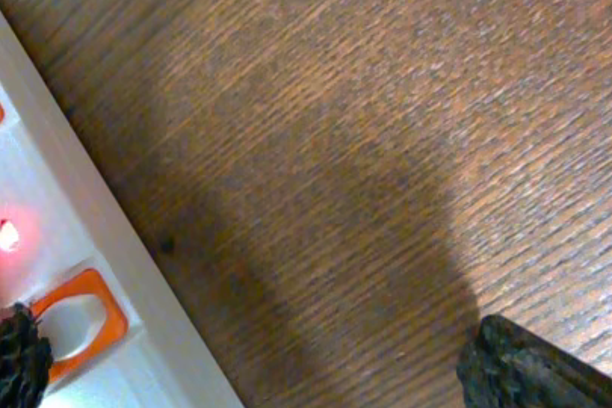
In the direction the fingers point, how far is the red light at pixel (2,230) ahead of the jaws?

1.5 centimetres

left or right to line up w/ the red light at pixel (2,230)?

left

